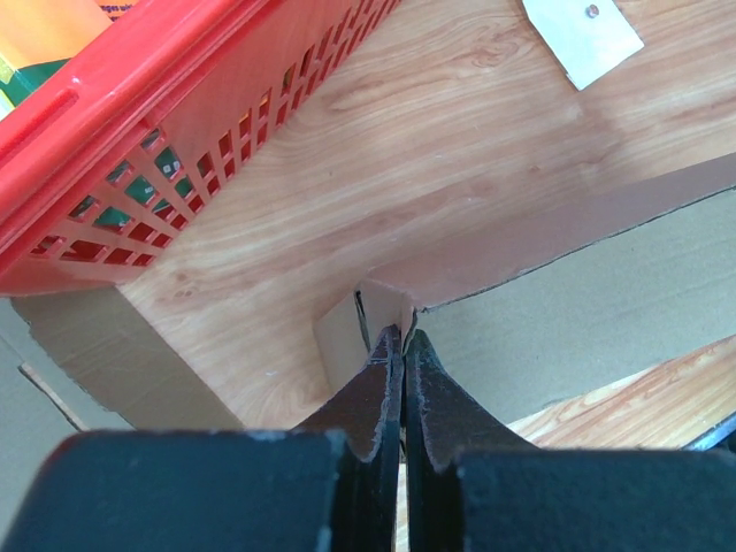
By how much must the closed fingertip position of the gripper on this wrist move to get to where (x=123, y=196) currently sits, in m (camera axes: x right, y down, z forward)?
(-0.098, -0.047, 0.036)

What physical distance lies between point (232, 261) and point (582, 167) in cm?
28.8

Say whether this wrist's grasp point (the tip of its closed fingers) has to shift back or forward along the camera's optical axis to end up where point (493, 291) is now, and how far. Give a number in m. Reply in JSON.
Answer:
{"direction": "forward", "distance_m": 0.025}

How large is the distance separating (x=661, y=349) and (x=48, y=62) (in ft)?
0.760

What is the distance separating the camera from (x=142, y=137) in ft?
0.404

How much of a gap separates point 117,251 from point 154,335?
0.327 ft

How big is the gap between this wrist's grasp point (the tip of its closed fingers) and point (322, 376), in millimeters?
203

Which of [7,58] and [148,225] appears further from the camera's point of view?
[148,225]

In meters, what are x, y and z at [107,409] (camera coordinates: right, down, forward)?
(-0.133, 0.069, 0.265)

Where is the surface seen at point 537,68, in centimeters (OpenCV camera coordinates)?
(14.2, -17.4, 40.5)

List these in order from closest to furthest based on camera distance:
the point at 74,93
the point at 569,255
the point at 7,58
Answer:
the point at 74,93 → the point at 7,58 → the point at 569,255

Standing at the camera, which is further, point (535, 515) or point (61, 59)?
point (61, 59)

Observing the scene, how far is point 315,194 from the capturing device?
1.168ft

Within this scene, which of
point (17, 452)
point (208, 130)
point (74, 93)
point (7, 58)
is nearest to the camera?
point (74, 93)

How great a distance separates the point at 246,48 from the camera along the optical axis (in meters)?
0.180

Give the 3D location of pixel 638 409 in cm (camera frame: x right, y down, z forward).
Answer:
(22.1, 10.9, 38.5)

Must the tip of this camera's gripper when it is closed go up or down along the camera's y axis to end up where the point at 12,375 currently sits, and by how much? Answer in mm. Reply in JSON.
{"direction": "down", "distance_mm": 40}

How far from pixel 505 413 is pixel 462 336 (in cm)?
3.1

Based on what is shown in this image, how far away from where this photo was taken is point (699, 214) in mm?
200

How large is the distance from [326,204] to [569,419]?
9.73 inches

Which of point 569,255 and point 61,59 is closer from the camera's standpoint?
point 61,59

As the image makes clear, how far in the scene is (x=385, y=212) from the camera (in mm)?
365

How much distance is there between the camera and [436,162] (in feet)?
1.238

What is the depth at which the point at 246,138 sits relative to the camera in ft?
0.932

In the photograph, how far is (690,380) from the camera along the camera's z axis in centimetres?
39.8

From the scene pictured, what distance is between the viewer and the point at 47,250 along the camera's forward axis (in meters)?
0.163

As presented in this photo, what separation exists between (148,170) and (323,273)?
175mm
